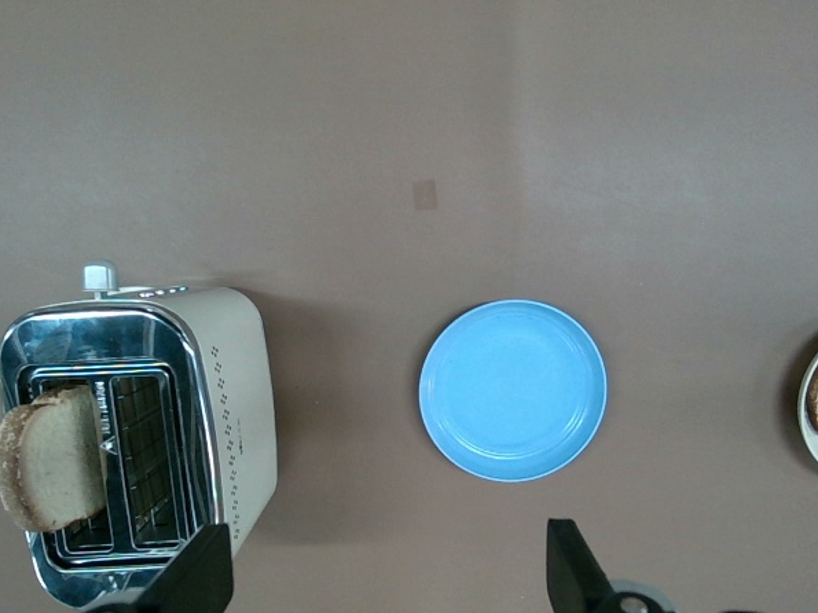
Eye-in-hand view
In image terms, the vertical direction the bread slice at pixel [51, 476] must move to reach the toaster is up.
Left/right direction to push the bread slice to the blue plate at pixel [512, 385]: right.
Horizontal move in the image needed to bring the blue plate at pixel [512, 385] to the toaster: left.
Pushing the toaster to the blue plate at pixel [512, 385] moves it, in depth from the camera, farther
